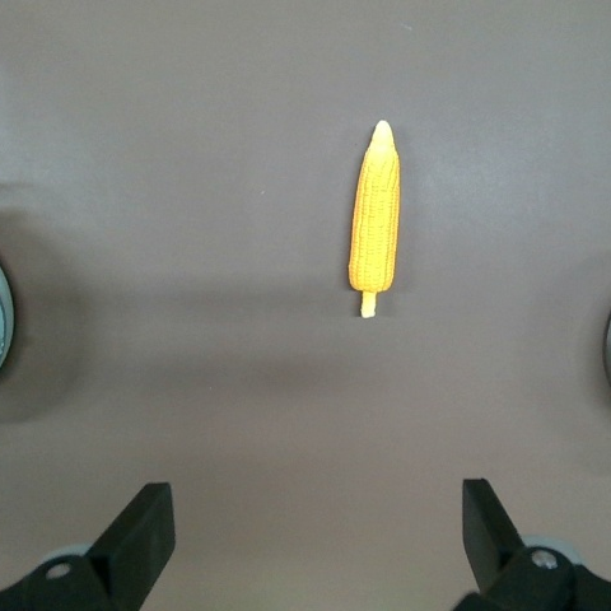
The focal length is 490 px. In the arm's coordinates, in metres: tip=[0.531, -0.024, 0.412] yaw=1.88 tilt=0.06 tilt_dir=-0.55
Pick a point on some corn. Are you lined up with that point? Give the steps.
Corn: pixel (376, 222)
Where the gripper would land: (354, 303)
Offset right in the picture: about 0.024 m
Offset up in the picture: about 0.093 m
Picture right, in the arm's axes = (cos(yaw), sin(yaw)) = (cos(1.88), sin(1.88)) = (-0.304, 0.953)
Picture up, in the arm's axes = (-sin(yaw), cos(yaw)) = (-0.953, -0.304)
Move = offset right * picture right + offset up * picture up = 0.024 * (-0.304, 0.953) + 0.093 * (-0.953, -0.304) = (-0.096, -0.005) m
Goal = tip + move = (0.531, -0.024) + (-0.096, -0.005) = (0.435, -0.029) m
Distance to move = sqrt((-0.096)^2 + (-0.005)^2) = 0.096 m
Lined up (within 0.02 m)? 0.096 >= 0.02, so no
